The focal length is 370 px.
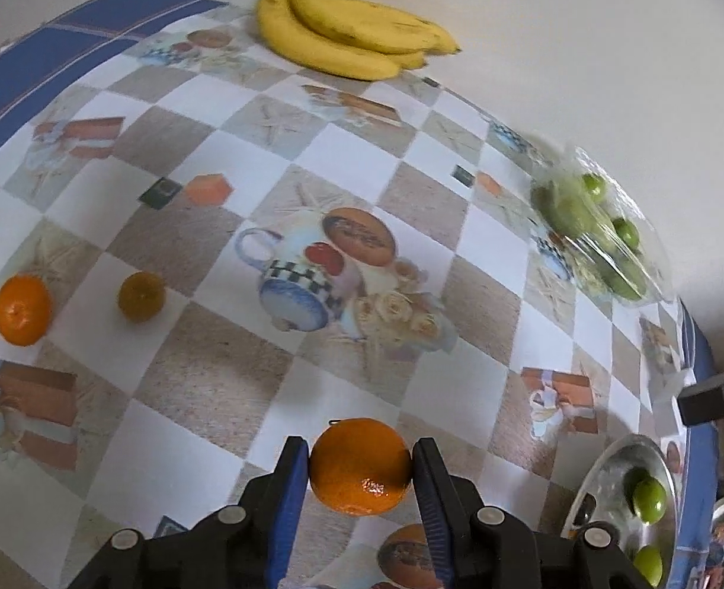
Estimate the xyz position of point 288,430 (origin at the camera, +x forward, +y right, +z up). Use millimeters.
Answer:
(173, -38, -68)

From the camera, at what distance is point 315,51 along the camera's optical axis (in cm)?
30.1

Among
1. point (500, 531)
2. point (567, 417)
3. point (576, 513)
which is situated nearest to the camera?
point (500, 531)

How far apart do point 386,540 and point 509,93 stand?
1.533ft

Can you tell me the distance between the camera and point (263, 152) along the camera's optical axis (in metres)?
0.245

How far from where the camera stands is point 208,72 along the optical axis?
0.886ft

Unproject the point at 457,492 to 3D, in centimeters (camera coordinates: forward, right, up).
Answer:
(8.1, 2.5, -5.0)

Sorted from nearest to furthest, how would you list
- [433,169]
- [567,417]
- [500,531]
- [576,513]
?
1. [500,531]
2. [576,513]
3. [567,417]
4. [433,169]

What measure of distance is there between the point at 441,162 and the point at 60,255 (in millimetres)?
303

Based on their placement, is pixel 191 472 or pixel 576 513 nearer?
pixel 191 472

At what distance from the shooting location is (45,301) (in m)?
0.137

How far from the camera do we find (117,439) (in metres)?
0.139

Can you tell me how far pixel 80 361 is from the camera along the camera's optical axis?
0.485ft

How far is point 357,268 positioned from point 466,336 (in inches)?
3.35

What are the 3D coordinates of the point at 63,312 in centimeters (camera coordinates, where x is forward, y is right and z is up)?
(15.4, -16.6, -0.2)

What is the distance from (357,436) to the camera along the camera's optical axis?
114 mm

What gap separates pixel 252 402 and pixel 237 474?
0.038 meters

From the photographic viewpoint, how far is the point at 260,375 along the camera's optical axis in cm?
18.1

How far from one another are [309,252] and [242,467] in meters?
0.130

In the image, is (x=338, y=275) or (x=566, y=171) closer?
(x=338, y=275)

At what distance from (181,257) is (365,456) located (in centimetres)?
15.4

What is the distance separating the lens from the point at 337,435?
0.378 ft
